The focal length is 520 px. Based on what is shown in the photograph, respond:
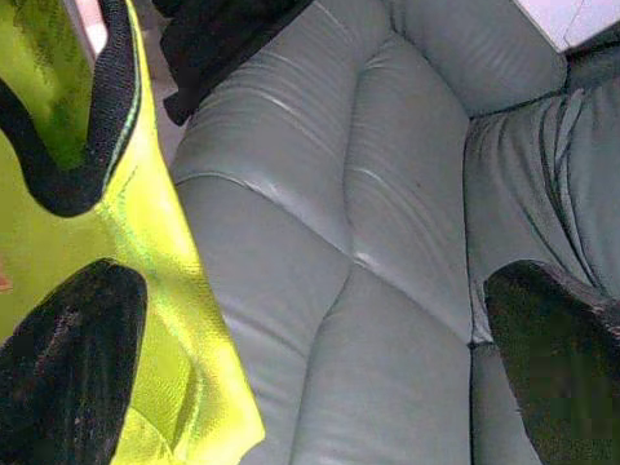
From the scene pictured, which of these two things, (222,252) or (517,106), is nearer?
(222,252)

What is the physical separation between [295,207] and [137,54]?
55.9 centimetres

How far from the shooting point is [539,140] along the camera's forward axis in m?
0.931

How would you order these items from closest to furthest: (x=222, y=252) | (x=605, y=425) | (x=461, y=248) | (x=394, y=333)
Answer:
1. (x=605, y=425)
2. (x=222, y=252)
3. (x=394, y=333)
4. (x=461, y=248)

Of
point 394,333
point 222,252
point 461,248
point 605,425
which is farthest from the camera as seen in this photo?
point 461,248

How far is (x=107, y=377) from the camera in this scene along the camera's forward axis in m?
0.081

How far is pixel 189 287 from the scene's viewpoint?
116 mm

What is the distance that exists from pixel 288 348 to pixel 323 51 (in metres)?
0.479

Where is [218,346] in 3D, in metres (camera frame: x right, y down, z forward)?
(-0.022, 0.027, 0.123)

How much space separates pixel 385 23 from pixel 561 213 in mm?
452

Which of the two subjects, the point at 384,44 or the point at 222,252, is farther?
the point at 384,44

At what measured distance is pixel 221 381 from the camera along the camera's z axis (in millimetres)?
128

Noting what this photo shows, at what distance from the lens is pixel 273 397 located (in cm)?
53.9

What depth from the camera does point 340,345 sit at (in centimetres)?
63.8

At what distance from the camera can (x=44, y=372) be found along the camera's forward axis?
63 millimetres

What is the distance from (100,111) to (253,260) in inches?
19.10

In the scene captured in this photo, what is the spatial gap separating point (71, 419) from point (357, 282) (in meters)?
0.649

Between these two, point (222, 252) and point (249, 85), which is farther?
point (249, 85)

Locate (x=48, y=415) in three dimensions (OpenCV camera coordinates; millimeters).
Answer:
(-32, 22, 61)

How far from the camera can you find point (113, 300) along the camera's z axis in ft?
0.277

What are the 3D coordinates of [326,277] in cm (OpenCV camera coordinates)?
(1.9, 5.8, 66.8)

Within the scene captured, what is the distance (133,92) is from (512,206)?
2.860ft

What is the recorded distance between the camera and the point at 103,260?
96mm
